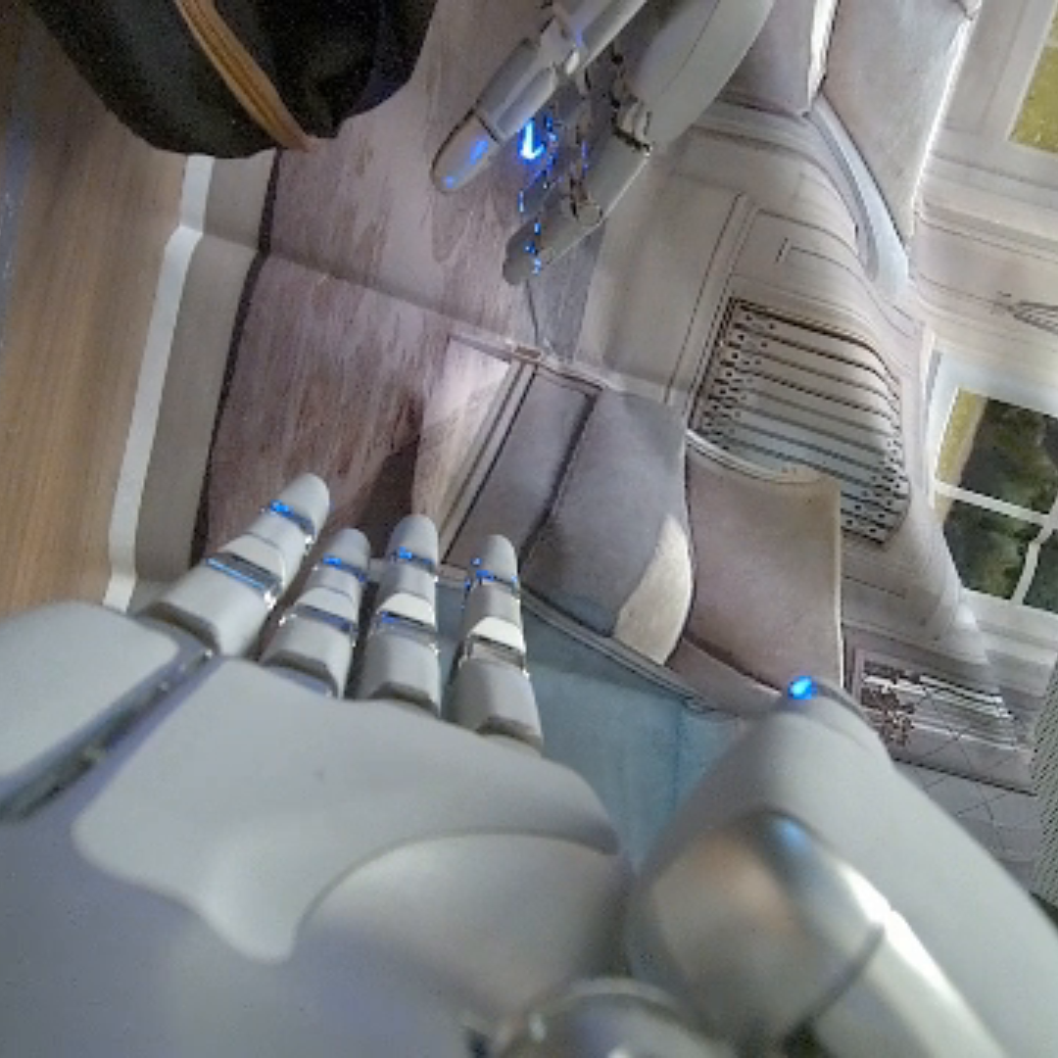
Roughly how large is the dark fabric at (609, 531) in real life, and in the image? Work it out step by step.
Actual size: about 17.6 cm
Edges: (571, 616), (665, 407)
Apparent size = sqrt((665 - 571)^2 + (616 - 407)^2) = 229 px
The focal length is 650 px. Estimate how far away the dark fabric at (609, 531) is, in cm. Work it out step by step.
Distance = focal length * actual size / apparent size = 650 * 17.6 / 229 = 50.0 cm
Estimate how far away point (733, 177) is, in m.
0.47
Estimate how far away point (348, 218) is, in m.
0.48
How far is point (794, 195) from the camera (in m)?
0.47
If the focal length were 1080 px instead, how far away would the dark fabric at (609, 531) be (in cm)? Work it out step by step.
Distance = focal length * actual size / apparent size = 1080 * 17.6 / 229 = 83.0 cm
